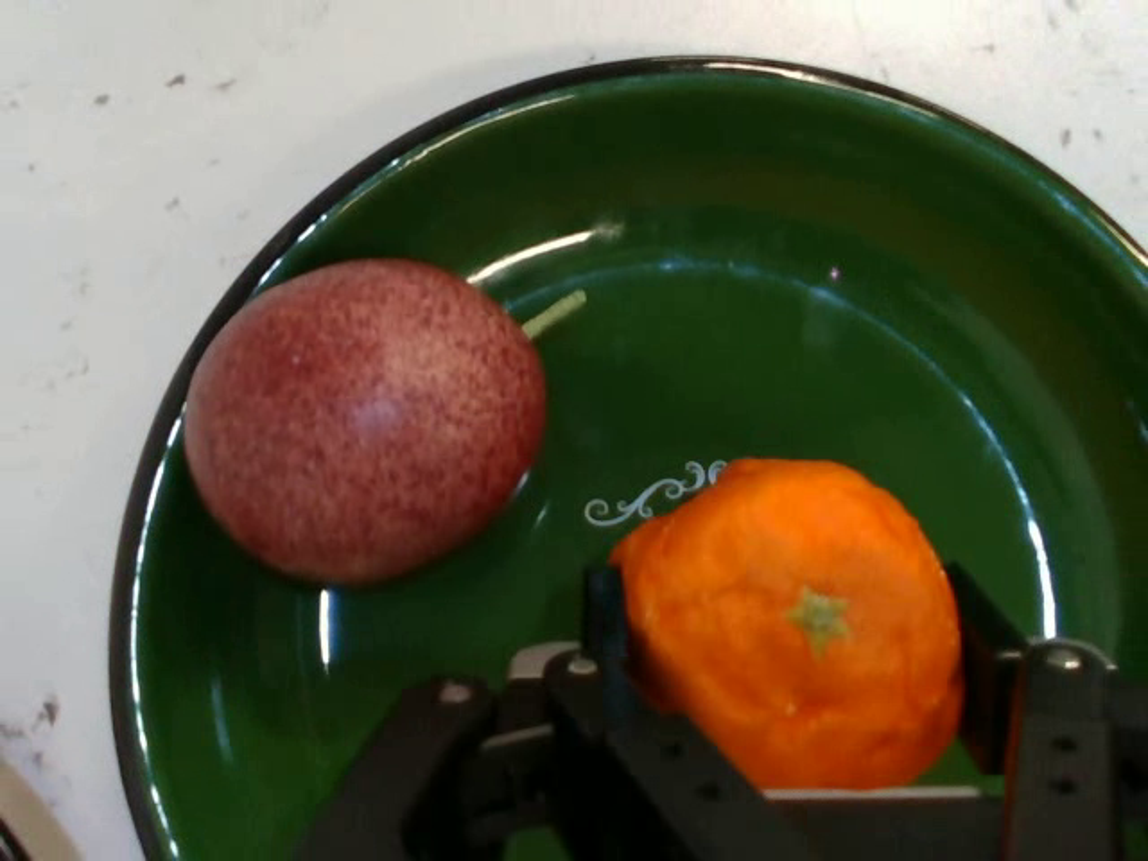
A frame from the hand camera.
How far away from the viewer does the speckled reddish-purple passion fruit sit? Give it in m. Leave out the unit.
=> 0.186
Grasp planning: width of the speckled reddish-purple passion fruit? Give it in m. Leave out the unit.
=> 0.065
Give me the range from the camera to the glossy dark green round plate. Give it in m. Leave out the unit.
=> 0.250
